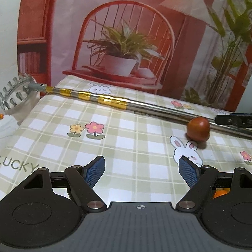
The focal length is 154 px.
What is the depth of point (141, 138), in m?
0.324
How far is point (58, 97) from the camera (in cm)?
37.1
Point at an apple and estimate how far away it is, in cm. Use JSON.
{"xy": [198, 129], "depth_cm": 32.8}
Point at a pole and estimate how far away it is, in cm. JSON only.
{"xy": [144, 106], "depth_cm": 39.4}
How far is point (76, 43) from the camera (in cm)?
55.4
